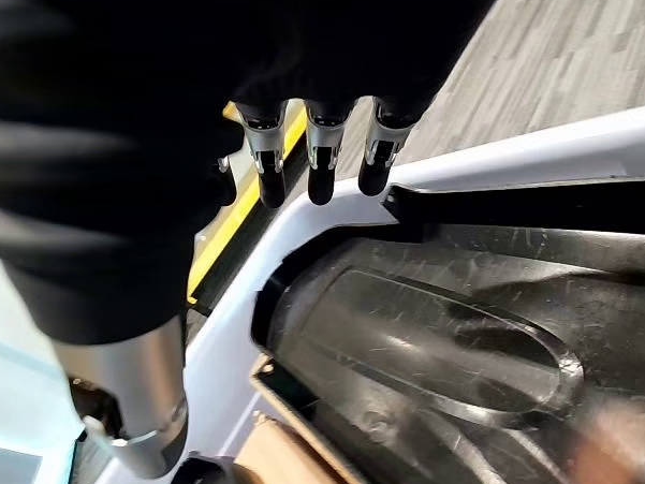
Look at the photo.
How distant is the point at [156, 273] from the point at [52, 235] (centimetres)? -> around 1.6cm
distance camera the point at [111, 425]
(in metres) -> around 0.069m
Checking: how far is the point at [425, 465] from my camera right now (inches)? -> around 5.7in
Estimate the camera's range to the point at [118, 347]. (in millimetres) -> around 61mm
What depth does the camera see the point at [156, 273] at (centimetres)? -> around 5.8cm
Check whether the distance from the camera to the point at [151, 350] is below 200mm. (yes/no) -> yes
